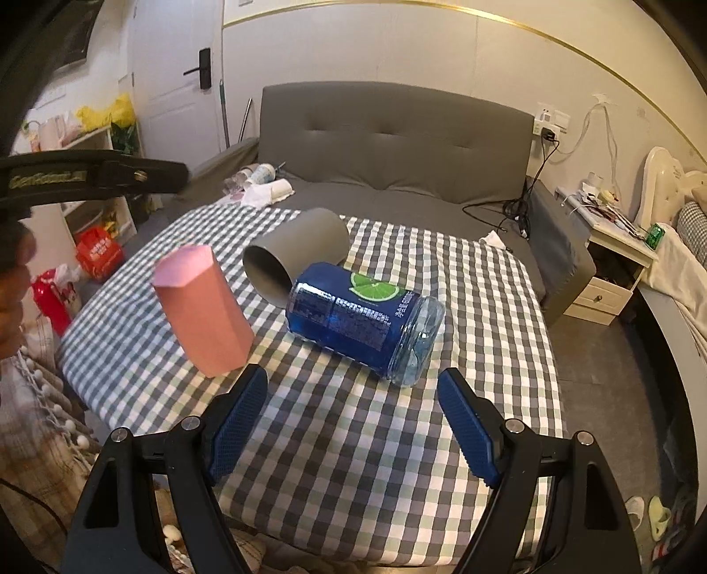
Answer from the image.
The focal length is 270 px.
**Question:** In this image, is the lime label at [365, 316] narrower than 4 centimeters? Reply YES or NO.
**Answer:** NO

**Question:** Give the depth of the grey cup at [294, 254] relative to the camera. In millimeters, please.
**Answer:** 233 millimeters

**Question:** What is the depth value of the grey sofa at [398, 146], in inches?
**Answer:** 37.0 inches

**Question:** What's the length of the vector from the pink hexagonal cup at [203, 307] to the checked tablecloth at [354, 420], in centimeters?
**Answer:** 13.5 centimeters

